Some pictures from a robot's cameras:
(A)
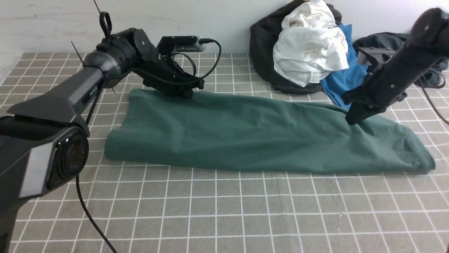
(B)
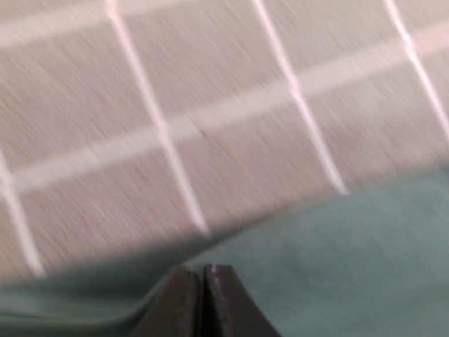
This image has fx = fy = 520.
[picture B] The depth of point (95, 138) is 16 cm.
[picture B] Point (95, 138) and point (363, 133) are 9 cm apart.
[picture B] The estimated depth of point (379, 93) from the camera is 19 cm.
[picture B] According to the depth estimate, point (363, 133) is 19 cm from the camera.
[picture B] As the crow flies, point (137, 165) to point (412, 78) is 11 cm.
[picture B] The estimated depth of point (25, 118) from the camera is 16 cm.
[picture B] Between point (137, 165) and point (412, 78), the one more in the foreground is point (137, 165).
